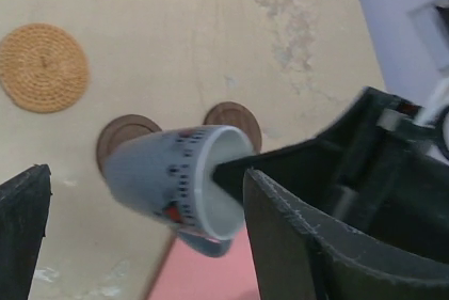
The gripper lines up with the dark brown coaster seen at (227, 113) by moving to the right.
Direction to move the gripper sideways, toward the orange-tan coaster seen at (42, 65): left.
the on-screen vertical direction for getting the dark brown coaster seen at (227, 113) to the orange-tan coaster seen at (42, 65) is up
